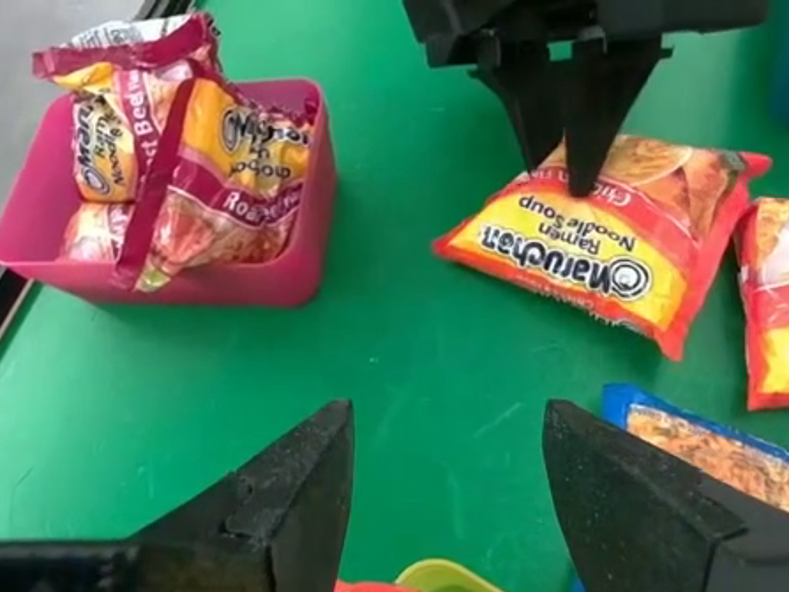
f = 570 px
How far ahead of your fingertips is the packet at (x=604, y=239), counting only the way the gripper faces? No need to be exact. Roughly 0.20 m.
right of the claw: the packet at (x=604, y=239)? Yep.
